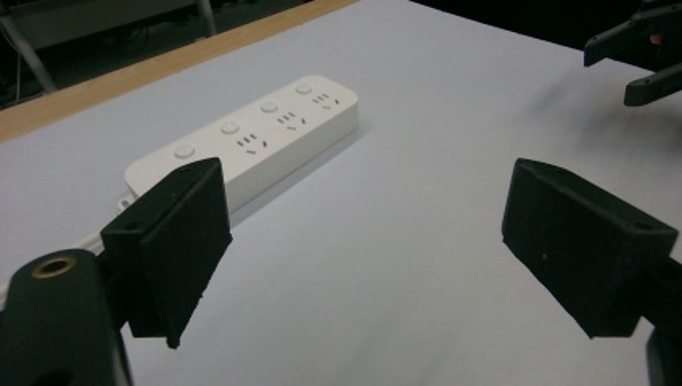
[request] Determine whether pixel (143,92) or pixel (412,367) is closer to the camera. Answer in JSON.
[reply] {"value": "pixel (412,367)"}
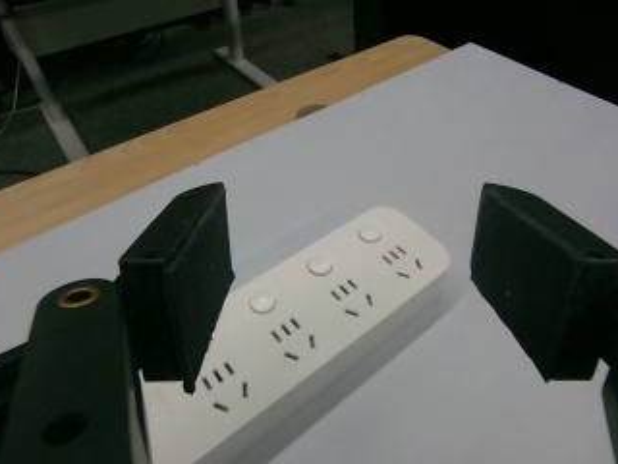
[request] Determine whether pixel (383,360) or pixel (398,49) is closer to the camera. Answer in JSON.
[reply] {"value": "pixel (383,360)"}
